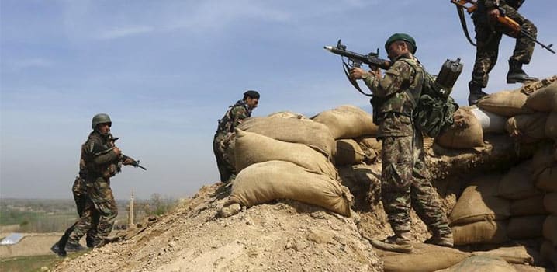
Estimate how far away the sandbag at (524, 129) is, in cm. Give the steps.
Edges: (505, 127), (545, 127)
True size ~ 33.3 cm
Size in the image = 545 - 505 = 40 px
Focal length ~ 570 px
Distance = focal length * true size / size in the image = 570 * 33.3 / 40 = 474.5 cm
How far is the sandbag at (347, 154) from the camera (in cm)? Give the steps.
Edges: (333, 156), (366, 156)
True size ~ 27.5 cm
Size in the image = 366 - 333 = 33 px
Distance = focal length * true size / size in the image = 570 * 27.5 / 33 = 475.0 cm
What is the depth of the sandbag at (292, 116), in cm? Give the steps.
Edges: (268, 115), (309, 118)
True size ~ 35.4 cm
Size in the image = sqrt((309 - 268)**2 + (118 - 115)**2) = 41 px
Distance = focal length * true size / size in the image = 570 * 35.4 / 41 = 492.1 cm
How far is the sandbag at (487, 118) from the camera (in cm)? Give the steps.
Edges: (469, 109), (505, 124)
True size ~ 33.5 cm
Size in the image = sqrt((505 - 469)**2 + (124 - 109)**2) = 39 px
Distance = focal length * true size / size in the image = 570 * 33.5 / 39 = 489.6 cm
